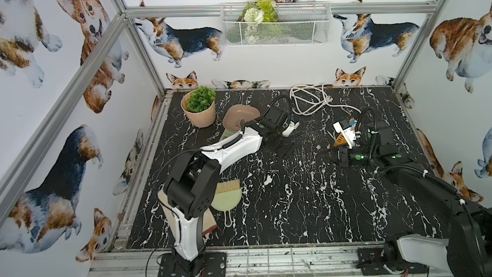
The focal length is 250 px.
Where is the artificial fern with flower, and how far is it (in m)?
(260, 13), 0.829 m
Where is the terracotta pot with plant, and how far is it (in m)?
(198, 105), 1.021 m
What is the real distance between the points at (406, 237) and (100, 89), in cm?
101.2
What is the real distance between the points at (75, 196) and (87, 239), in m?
0.162
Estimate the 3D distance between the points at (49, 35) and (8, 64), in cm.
14.1
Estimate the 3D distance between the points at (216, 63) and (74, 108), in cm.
60.8
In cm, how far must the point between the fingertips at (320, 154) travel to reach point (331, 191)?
18.4
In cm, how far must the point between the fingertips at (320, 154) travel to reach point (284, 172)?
20.2
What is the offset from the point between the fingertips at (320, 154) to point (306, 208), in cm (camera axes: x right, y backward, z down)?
-3.8, -4.9, 20.0
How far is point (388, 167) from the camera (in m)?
0.631
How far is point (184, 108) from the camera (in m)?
1.033
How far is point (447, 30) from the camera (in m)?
0.935
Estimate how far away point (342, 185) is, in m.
0.921
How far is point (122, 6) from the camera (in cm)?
90.8
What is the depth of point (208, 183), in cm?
49.2
